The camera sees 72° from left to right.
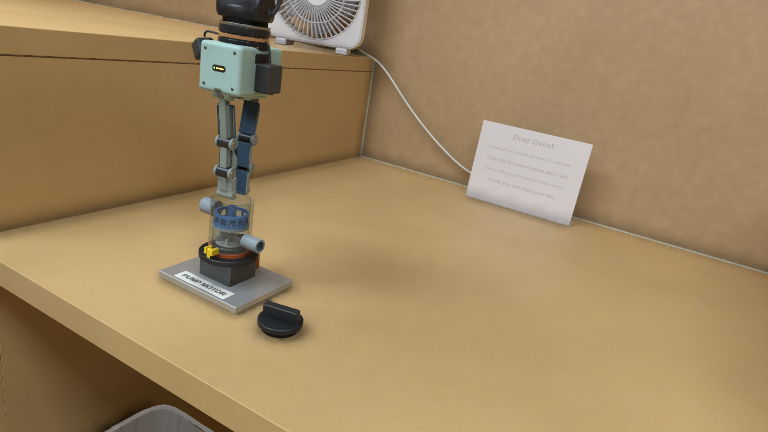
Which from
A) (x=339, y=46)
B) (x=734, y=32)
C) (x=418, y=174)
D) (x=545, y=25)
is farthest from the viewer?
(x=418, y=174)

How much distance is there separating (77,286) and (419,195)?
2.829 feet

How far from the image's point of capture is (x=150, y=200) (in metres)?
1.054

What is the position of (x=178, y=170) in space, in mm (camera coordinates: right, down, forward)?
(-422, -94, 1097)

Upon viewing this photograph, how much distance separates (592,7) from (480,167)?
47.4 cm

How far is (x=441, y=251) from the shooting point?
1045mm

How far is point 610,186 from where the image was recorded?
1.374 m

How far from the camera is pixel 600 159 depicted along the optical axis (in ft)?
4.504

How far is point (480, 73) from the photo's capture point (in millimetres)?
1479

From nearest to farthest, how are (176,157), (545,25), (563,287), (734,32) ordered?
(563,287)
(176,157)
(734,32)
(545,25)

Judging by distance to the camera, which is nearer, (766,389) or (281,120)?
(766,389)

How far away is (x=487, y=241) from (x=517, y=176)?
314mm

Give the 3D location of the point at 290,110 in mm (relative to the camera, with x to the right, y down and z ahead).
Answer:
(-237, -267, 1353)

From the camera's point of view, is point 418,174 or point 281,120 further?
point 418,174

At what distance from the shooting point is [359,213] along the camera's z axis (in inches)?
46.57

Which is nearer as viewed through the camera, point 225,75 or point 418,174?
point 225,75

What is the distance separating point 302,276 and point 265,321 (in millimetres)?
175

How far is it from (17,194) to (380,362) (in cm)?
63.2

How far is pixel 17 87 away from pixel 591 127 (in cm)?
122.0

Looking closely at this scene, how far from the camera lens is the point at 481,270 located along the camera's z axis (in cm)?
98.7

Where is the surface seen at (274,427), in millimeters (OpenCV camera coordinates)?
(-109, 211, 533)

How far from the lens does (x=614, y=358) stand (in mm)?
760

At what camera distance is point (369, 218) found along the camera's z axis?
1.162m
